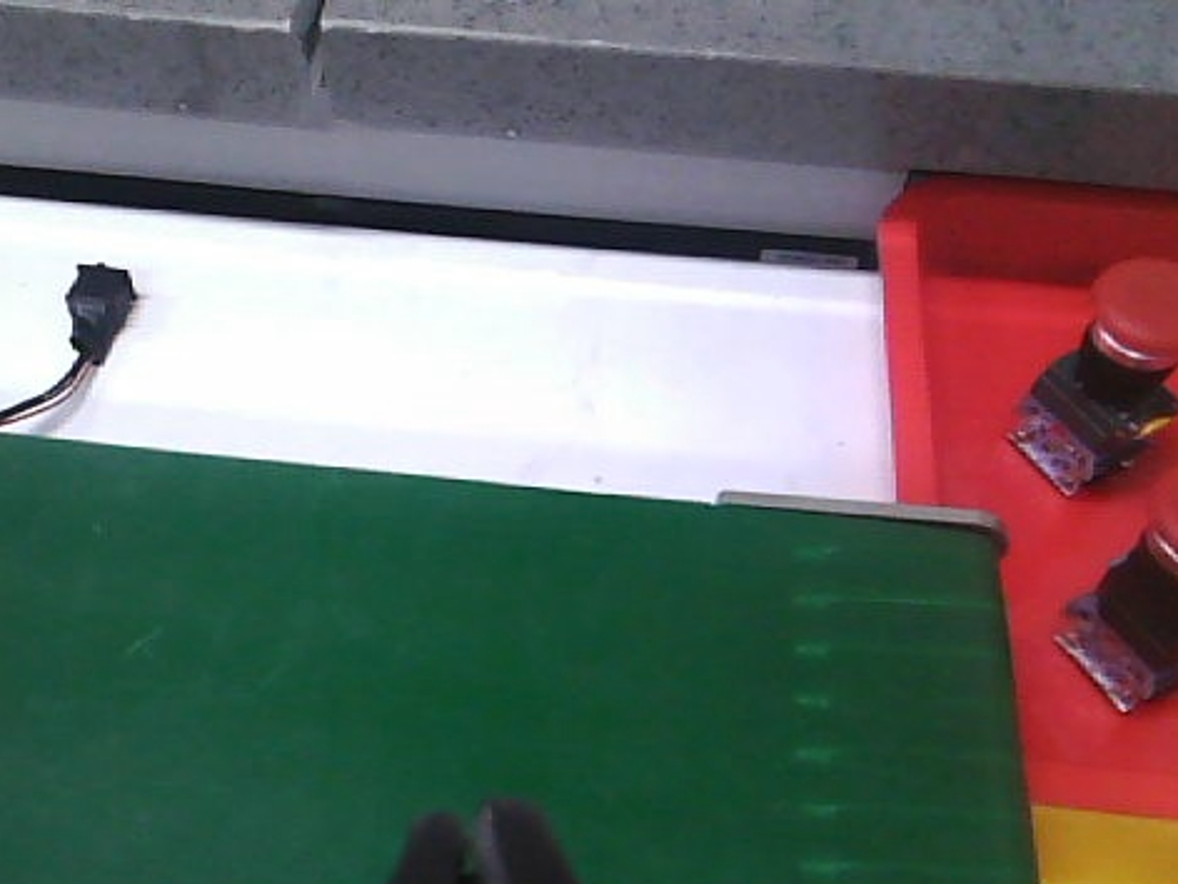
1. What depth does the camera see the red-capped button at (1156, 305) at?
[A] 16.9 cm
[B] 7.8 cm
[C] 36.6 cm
[C]
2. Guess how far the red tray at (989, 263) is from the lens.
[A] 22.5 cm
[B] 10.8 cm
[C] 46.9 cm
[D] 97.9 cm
[C]
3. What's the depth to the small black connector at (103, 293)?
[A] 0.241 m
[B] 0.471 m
[B]
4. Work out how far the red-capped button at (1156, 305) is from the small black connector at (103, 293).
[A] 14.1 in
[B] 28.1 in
[A]
